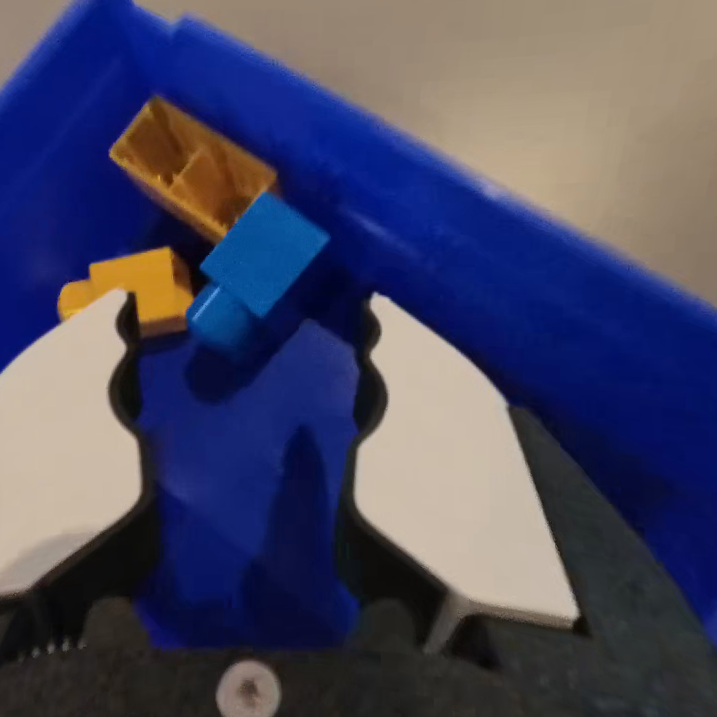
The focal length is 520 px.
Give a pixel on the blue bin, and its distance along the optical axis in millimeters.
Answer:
(573, 267), 157 millimeters

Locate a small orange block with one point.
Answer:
(148, 287)

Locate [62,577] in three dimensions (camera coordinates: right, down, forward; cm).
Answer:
(-3.6, 2.6, 5.8)

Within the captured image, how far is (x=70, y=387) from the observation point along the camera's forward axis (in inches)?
3.27

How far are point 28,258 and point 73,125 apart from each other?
5.8 centimetres

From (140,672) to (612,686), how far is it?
1.92 inches

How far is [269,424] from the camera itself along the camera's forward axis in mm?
238

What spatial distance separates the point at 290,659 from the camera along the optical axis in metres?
0.053

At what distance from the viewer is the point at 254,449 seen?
0.236 meters

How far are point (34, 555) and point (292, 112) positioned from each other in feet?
0.487

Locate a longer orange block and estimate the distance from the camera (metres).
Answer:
(194, 179), 0.197 metres

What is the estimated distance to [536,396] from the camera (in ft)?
0.798

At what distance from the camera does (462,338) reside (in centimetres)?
23.6

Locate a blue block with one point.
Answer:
[261,256]

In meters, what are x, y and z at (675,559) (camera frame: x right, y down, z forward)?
(0.109, 0.072, 0.222)

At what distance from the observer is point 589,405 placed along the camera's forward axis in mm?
225

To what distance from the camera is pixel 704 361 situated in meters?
0.164
